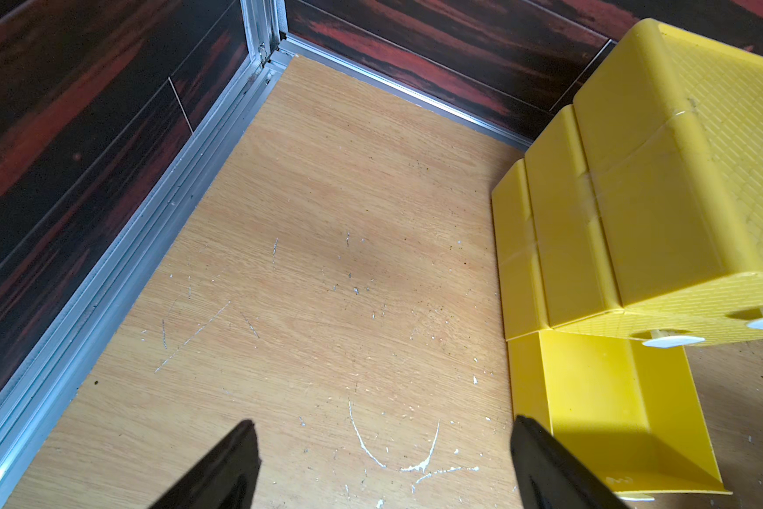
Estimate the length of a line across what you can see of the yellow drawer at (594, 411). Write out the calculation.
Real size ~ 19.8 cm
Opposite edges: (513, 412), (701, 411)
Apparent size = sqrt((701 - 513)**2 + (412 - 411)**2) = 188 px
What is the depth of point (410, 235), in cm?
38.3
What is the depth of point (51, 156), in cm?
24.6
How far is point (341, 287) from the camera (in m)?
0.339
